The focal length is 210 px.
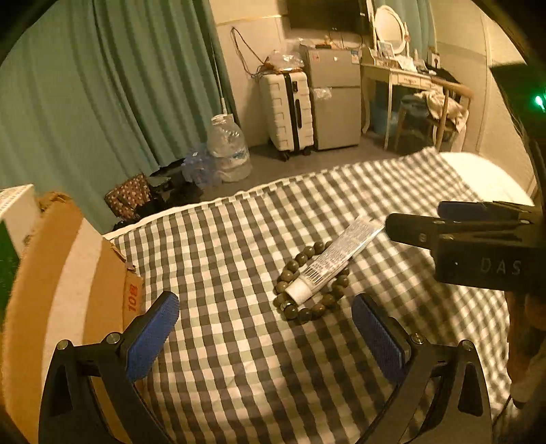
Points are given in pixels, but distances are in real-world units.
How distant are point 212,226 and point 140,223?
122mm

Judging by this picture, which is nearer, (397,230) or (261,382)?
(397,230)

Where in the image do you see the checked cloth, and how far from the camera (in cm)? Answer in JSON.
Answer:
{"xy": [222, 239], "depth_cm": 23.1}

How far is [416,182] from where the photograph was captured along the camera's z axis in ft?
0.752

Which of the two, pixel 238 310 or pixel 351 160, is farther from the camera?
pixel 351 160

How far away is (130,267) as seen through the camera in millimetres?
191

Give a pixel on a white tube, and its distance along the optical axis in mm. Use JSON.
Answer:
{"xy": [336, 258], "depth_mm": 169}

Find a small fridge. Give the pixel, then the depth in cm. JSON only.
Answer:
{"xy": [336, 99], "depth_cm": 116.0}

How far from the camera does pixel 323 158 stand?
4.621 feet

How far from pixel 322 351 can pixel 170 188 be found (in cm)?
152.8

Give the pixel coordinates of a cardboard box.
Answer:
[68,273]

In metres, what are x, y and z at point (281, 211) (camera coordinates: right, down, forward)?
(0.019, -0.022, 0.244)

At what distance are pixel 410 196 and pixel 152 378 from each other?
34.8 centimetres

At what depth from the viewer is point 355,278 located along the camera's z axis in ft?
0.578

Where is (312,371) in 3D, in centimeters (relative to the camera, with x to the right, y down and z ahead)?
(3.6, 10.7, 13.1)

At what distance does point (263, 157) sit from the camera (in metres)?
1.538

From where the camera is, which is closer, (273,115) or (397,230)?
(397,230)

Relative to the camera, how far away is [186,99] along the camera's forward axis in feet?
4.554

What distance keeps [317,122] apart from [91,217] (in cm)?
156.1

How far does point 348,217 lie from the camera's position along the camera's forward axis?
0.220 meters

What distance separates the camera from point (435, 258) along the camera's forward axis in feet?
0.236

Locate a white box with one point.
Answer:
(15,215)

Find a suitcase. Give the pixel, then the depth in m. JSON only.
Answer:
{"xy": [287, 113], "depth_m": 1.203}
